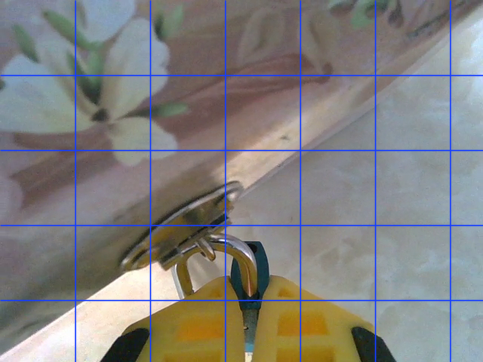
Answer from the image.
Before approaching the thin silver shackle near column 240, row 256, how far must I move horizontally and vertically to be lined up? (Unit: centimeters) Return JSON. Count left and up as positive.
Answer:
{"left_cm": 0, "up_cm": 2}
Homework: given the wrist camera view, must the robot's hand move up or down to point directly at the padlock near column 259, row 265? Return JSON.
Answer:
{"answer": "up"}
